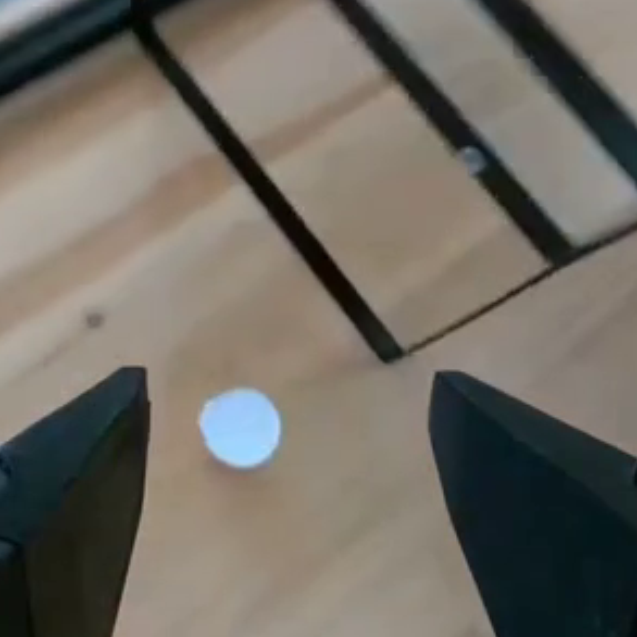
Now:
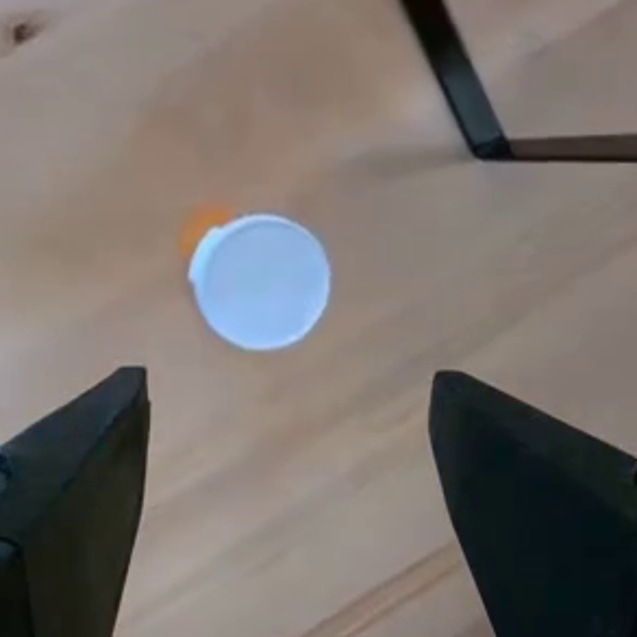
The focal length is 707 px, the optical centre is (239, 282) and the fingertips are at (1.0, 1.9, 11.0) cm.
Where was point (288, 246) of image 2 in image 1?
[257, 406]
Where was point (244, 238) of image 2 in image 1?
[227, 401]
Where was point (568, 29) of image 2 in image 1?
[423, 281]
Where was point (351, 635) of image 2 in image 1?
out of view
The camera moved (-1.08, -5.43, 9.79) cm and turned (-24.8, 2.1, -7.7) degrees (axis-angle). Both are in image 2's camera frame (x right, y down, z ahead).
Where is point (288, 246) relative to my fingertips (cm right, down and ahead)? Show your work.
Match in image 1: (257, 406)
Lens distortion: small
Without the rotation = (257, 406) rotated by (24.8, -2.1, 7.7) degrees = (235, 95)
Shift in y = 95 - 246 = -151 px
Pixels from centre = 95 - 282 = -187 px
Depth = (focal length * move down - pixels from centre * move ahead) / shift = (707 * (-5.43) - (-187) * 9.79) / (-151) = (-3839.01 - (-1830.73)) / (-151) = -2008.28 / (-151) = 13.3 cm
Right of the camera = (x - centre x) * depth / focal length = (288 - 239) * 13.3 / 707 = 0.9 cm
Down from the camera = (y - centre y) * depth / focal length = (246 - 282) * 13.3 / 707 = -0.7 cm
From the fingertips = (right, down, depth) - fingertips = (0.9, -0.7, 13.3) - (1.0, 1.9, 11.0) = (-0.1, -2.6, 2.3) cm
Between the fingers? no
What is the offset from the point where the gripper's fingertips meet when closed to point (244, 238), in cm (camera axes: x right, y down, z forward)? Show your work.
Match in image 1: (227, 401)
Lens distortion: small
Without the rotation = (227, 401) rotated by (24.8, -2.1, 7.7) degrees = (205, 86)
Shift in y = 86 - 238 = -152 px
Pixels from centre = 86 - 282 = -196 px
Depth = (focal length * move down - pixels from centre * move ahead) / shift = (707 * (-5.43) - (-196) * 9.79) / (-152) = (-3839.01 - (-1918.84)) / (-152) = -1920.17 / (-152) = 12.6 cm
Right of the camera = (x - centre x) * depth / focal length = (244 - 239) * 12.6 / 707 = 0.1 cm
Down from the camera = (y - centre y) * depth / focal length = (238 - 282) * 12.6 / 707 = -0.8 cm
From the fingertips = (right, down, depth) - fingertips = (0.1, -0.8, 12.6) - (1.0, 1.9, 11.0) = (-0.9, -2.7, 1.6) cm
Between the fingers? no
